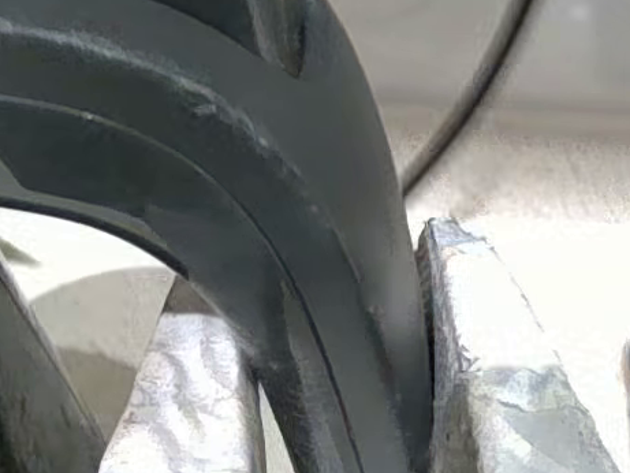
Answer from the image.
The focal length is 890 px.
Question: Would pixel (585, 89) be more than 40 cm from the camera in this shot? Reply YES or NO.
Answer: NO

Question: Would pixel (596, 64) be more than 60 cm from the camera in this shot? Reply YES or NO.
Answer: NO

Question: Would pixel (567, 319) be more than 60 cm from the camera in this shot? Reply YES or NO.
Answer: NO

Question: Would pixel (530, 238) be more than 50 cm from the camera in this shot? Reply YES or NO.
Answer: NO

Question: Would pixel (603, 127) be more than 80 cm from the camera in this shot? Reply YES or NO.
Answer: NO

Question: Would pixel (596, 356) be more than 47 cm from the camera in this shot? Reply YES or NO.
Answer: NO

